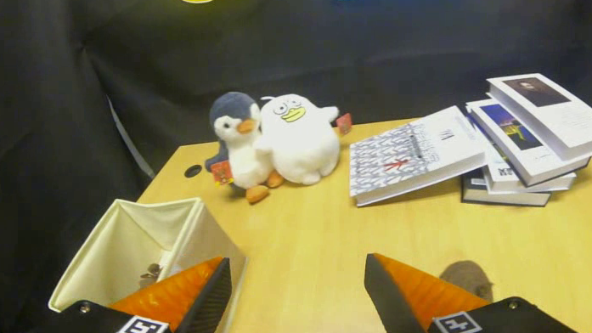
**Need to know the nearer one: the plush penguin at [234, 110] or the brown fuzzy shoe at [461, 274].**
brown fuzzy shoe

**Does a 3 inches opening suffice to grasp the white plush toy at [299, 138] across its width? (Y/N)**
N

